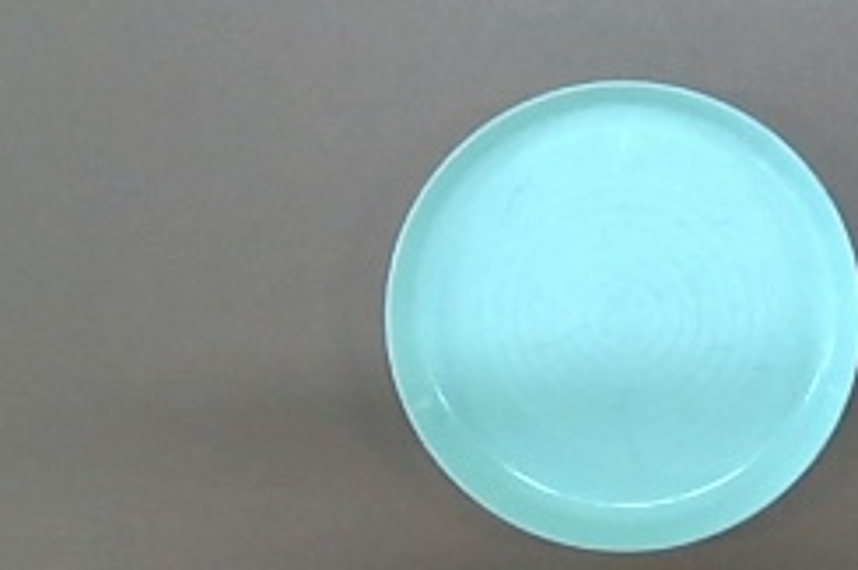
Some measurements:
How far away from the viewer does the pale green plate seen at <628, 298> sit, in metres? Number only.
0.540
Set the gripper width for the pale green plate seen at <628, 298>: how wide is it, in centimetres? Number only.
18.4
